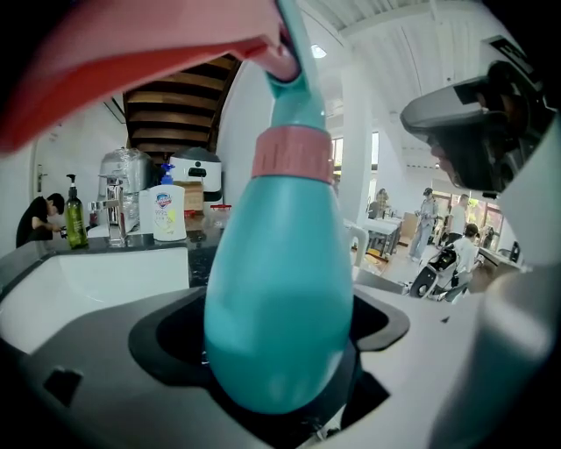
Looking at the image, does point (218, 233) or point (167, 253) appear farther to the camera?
point (218, 233)

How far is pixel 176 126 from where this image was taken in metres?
1.34

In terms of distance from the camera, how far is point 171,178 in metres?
0.28

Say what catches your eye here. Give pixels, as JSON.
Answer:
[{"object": "teal spray bottle", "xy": [275, 298]}]

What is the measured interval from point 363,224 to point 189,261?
148.1cm

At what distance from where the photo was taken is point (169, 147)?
5.034ft

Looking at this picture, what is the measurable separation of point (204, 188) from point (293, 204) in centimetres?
130.3

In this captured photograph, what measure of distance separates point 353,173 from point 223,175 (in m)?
1.50

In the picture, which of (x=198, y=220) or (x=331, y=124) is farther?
(x=331, y=124)

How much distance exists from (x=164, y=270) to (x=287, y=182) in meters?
0.26

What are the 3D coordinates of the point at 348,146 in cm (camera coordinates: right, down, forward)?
(66.0, -75.5, 110.6)

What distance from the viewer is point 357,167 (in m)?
1.08

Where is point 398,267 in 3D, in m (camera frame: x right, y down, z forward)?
(2.427, 0.893, 2.133)

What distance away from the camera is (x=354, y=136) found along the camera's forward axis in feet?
3.41

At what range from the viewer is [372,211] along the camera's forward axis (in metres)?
2.75

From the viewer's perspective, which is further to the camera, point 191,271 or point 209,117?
point 209,117

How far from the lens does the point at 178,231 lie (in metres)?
0.30

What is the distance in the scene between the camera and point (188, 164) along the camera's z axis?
974 millimetres
